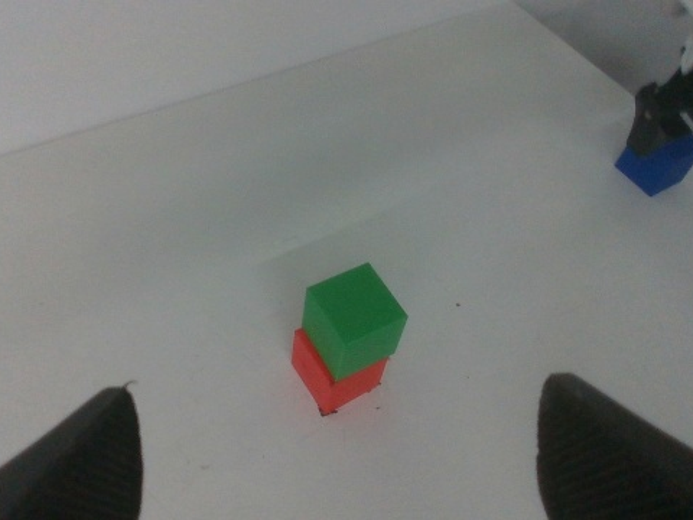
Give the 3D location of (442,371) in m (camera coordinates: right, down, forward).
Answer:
(0.077, 0.090, 0.528)

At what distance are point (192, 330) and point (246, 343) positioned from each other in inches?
1.78

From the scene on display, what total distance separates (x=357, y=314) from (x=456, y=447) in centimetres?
14.4

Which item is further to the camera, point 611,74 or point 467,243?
point 611,74

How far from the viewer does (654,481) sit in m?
0.084

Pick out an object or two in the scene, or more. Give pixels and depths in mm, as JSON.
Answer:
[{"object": "blue cube", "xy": [659, 163], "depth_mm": 658}]

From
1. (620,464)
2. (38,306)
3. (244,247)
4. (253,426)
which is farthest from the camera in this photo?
(244,247)

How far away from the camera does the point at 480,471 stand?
482 millimetres

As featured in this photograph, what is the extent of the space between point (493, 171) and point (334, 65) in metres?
0.230

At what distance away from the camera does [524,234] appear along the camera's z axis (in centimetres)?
62.6

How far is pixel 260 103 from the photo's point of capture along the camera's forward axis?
71.2 cm

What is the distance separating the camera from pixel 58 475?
8.5 cm

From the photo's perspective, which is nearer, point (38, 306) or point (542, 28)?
point (38, 306)

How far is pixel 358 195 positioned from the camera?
2.102 ft

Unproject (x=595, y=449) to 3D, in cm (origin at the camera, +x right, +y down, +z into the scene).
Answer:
(3.7, 2.8, 9.9)

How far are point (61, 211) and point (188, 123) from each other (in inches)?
6.50

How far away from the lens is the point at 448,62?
2.561ft

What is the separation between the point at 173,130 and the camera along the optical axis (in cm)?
67.1
